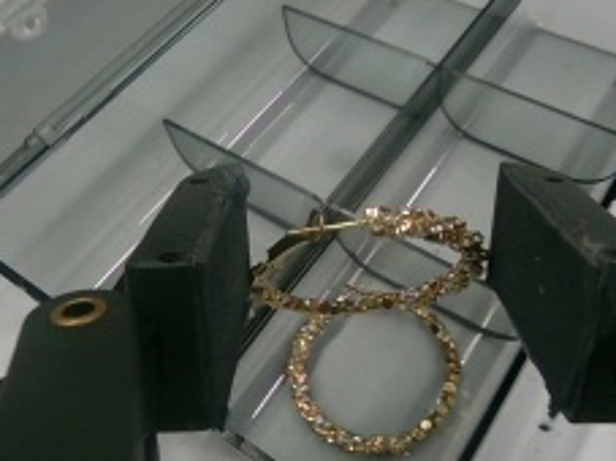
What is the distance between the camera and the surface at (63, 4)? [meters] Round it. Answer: 0.26 meters
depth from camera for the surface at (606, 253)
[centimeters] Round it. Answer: 8 centimeters
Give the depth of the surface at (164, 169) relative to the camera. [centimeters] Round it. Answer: 20 centimeters
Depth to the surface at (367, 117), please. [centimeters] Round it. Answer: 20 centimeters
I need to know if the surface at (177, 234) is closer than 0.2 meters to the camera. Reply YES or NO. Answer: YES
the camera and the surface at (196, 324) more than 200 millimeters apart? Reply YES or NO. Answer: NO
